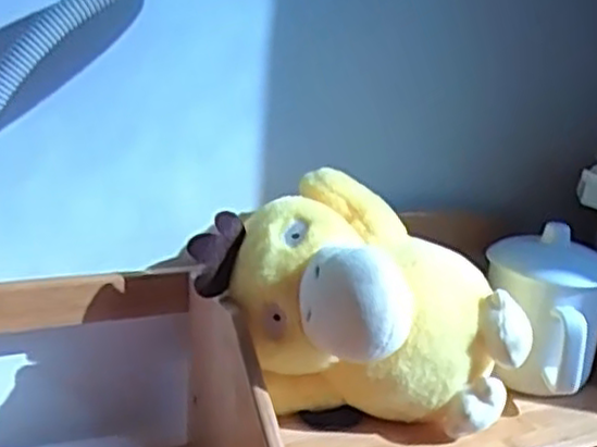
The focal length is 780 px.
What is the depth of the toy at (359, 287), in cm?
52.3
